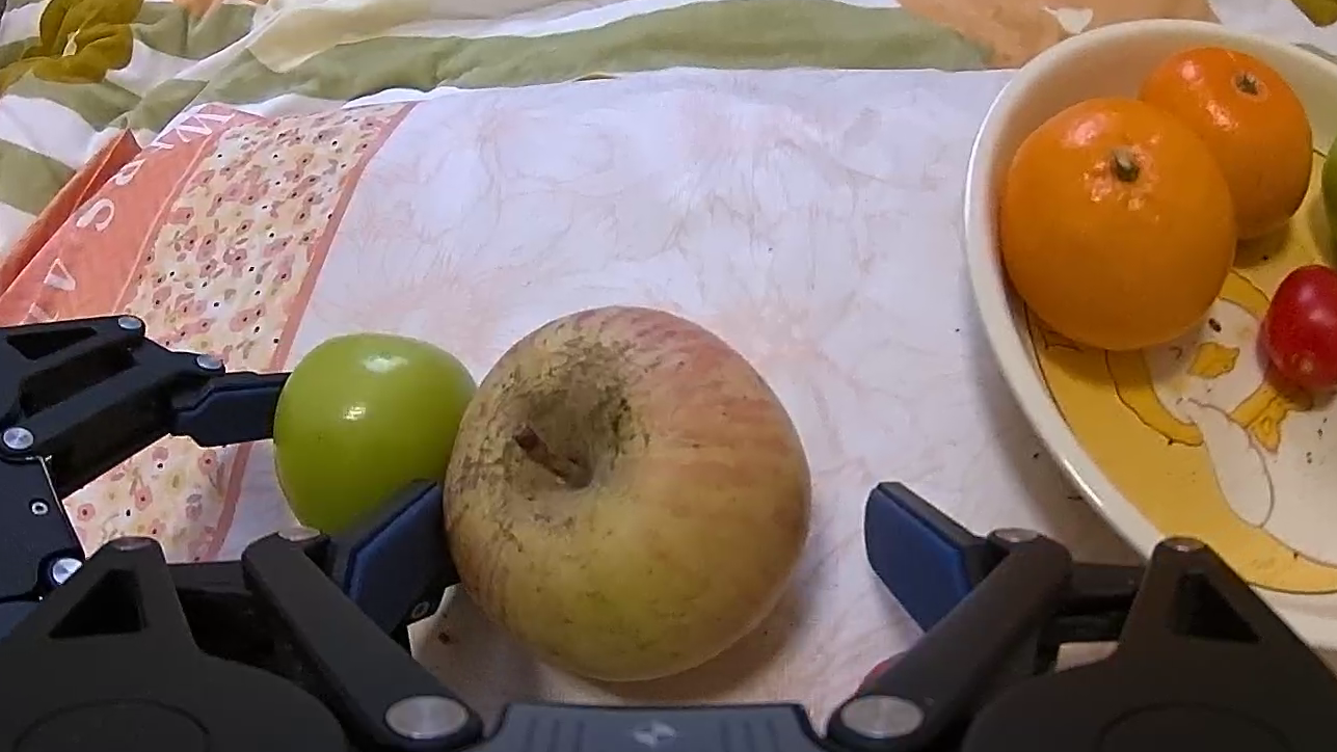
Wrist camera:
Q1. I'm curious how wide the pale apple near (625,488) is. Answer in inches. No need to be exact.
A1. 3 in

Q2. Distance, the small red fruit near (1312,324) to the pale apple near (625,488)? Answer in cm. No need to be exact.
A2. 17 cm

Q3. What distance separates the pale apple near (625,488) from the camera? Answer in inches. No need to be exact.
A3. 5 in

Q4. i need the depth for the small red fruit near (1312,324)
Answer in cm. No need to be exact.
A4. 14 cm

